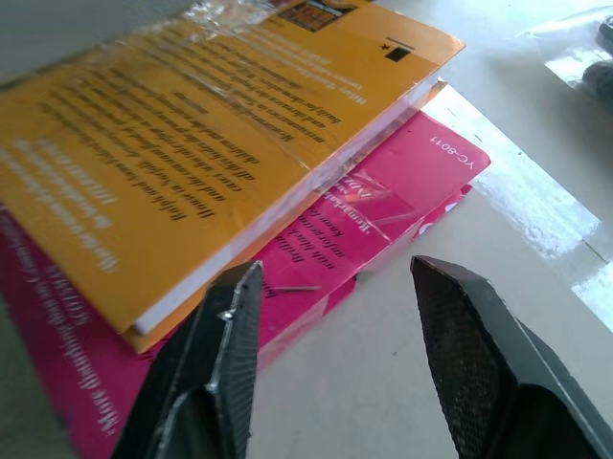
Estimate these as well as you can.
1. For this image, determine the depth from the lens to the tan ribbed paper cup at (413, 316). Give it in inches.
not in frame
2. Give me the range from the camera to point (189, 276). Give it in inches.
4.9
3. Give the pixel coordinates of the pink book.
(383, 205)
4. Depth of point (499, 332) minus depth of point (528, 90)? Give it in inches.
-7.9
